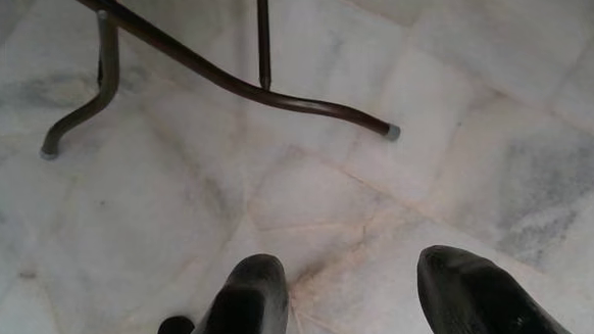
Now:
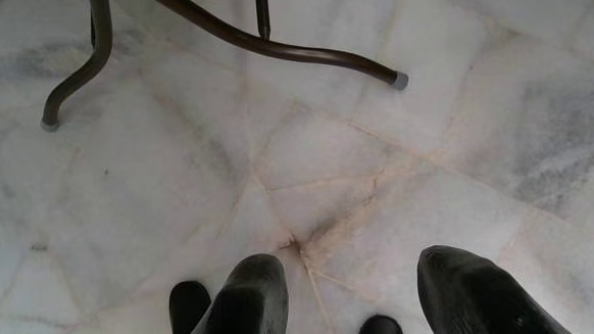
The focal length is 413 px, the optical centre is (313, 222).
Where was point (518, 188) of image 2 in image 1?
[501, 241]
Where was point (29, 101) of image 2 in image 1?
[30, 129]
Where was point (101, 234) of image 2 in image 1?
[91, 264]
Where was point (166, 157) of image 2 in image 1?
[162, 192]
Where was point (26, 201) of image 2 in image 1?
[18, 228]
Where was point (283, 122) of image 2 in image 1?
[278, 164]
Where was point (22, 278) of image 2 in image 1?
[8, 305]
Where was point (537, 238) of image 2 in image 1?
hidden
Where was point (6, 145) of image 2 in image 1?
[3, 171]
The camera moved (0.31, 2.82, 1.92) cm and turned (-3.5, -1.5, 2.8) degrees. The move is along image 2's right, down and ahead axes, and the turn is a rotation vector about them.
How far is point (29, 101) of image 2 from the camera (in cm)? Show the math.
Same point in image 1: (30, 129)
Lens distortion: small
Without the rotation = (30, 129) rotated by (3.5, 1.5, -2.8) degrees = (37, 118)
Shift in y = 118 - 101 = 17 px
Pixels from centre = 118 - 222 = -104 px
Depth = (focal length * move down - pixels from centre * move ahead) / shift = (413 * 2.82 - (-104) * 1.92) / 17 = (1164.66 - (-199.68)) / 17 = 1364.34 / 17 = 80.3 cm
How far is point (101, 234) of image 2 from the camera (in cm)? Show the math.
Same point in image 1: (91, 264)
Lens distortion: small
Without the rotation = (91, 264) rotated by (3.5, 1.5, -2.8) degrees = (107, 249)
Shift in y = 249 - 234 = 15 px
Pixels from centre = 249 - 222 = 27 px
Depth = (focal length * move down - pixels from centre * move ahead) / shift = (413 * 2.82 - 27 * 1.92) / 15 = (1164.66 - 51.84) / 15 = 1112.82 / 15 = 74.2 cm
